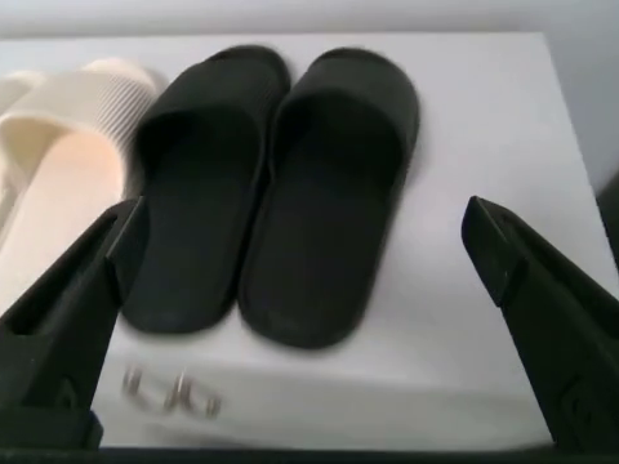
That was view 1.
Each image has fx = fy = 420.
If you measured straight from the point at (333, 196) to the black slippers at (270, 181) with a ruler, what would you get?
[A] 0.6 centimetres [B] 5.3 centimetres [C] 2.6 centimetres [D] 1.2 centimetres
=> [B] 5.3 centimetres
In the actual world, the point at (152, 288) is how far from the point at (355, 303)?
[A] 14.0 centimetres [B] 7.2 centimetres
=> [A] 14.0 centimetres
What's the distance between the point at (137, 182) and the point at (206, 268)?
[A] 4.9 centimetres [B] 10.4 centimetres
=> [B] 10.4 centimetres
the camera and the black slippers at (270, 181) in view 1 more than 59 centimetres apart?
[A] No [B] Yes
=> [A] No
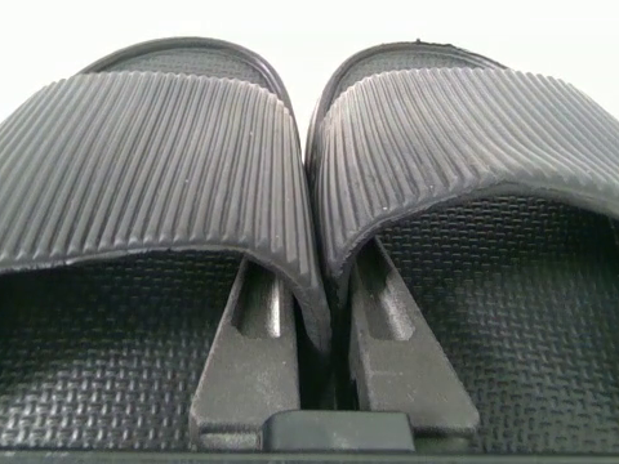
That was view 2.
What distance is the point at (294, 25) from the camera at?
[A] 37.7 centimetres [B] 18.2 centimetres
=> [A] 37.7 centimetres
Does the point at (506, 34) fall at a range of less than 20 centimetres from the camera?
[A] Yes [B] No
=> [B] No
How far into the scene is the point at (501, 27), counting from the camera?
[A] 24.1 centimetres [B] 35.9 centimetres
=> [B] 35.9 centimetres
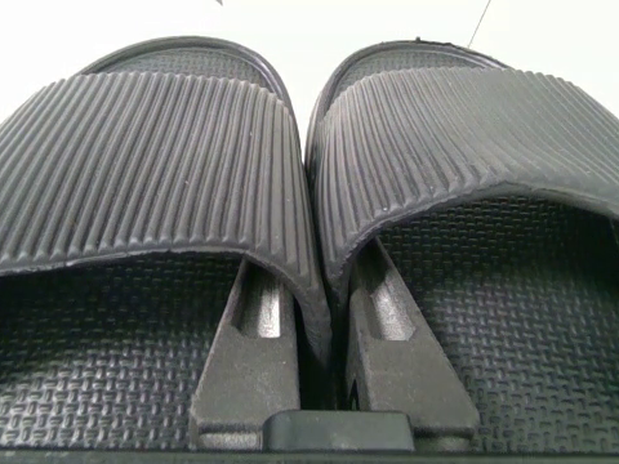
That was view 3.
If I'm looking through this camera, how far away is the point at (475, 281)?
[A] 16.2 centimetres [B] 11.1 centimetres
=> [B] 11.1 centimetres
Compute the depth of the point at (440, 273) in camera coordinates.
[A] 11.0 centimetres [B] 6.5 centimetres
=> [A] 11.0 centimetres
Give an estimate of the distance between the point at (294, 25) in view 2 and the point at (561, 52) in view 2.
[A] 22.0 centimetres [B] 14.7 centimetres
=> [A] 22.0 centimetres
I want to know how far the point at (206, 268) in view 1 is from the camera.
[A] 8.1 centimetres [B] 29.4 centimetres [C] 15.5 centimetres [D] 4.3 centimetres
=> [B] 29.4 centimetres
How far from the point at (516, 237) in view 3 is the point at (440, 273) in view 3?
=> 2.8 centimetres
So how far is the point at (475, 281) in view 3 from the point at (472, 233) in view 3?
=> 1.5 centimetres
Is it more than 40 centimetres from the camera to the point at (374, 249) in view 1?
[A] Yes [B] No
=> [B] No
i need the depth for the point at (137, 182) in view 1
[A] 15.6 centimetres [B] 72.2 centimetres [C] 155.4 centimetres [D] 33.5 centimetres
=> [D] 33.5 centimetres
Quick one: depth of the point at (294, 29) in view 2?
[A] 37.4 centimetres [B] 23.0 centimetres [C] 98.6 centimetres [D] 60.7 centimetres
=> [A] 37.4 centimetres
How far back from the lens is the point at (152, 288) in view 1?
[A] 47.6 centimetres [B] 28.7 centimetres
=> [B] 28.7 centimetres
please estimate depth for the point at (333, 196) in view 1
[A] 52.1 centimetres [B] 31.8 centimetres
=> [B] 31.8 centimetres
